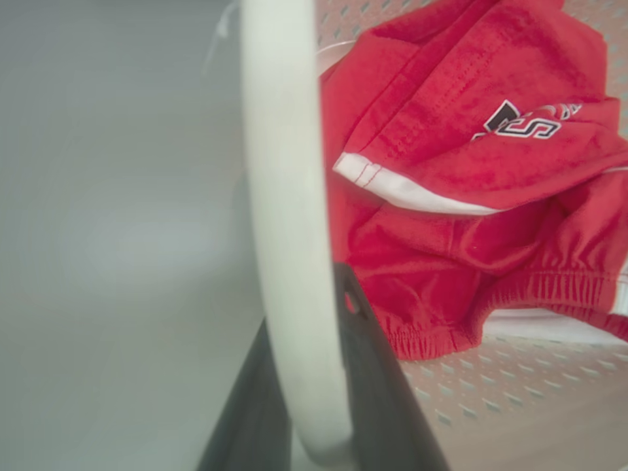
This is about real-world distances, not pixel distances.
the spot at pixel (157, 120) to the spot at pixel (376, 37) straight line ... 140 mm
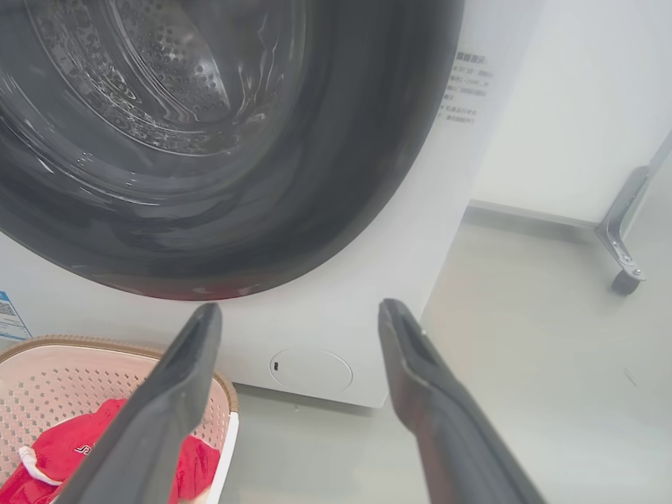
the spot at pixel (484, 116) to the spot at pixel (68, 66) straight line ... 355 mm
